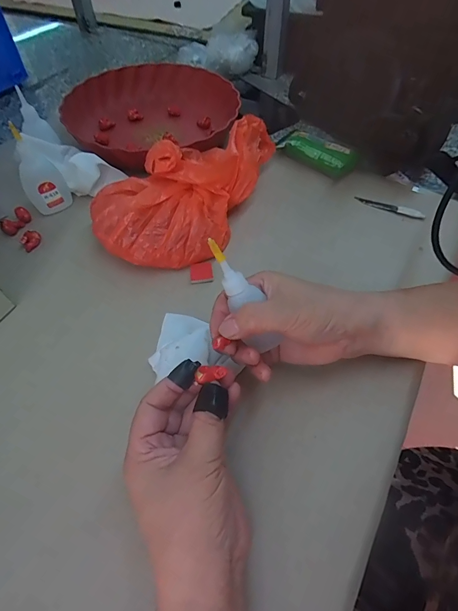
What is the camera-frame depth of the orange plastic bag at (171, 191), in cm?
39.4
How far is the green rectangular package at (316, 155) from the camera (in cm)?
46.1
